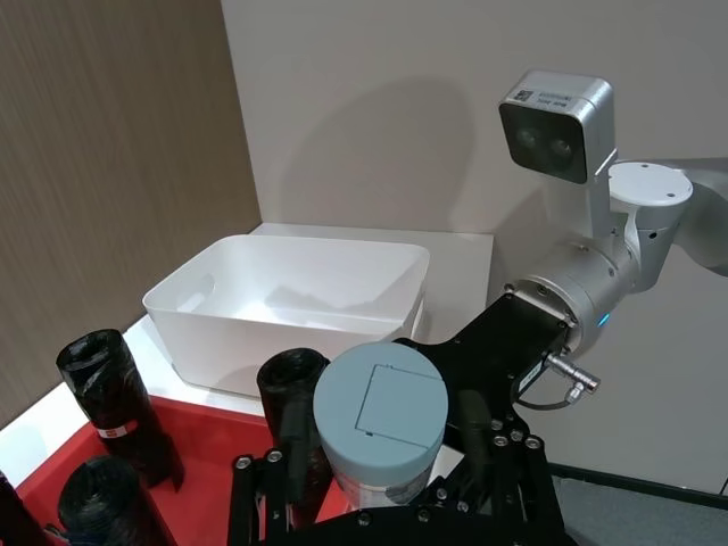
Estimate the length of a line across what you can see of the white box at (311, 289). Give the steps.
Actual size ≈ 32.1 cm
Endpoints: (166, 346), (420, 247)
Size in pixels = √((420 − 166)² + (346 − 247)²) = 273 px
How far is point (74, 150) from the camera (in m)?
0.546
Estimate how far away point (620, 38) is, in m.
0.629
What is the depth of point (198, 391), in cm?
52.2
